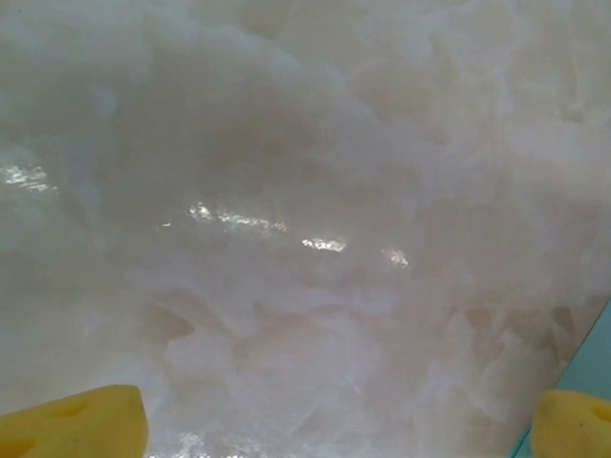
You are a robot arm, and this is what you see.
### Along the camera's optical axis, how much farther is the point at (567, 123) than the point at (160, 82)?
1.6 inches

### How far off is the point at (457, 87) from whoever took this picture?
5.7 inches

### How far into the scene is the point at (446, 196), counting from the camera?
5.9 inches

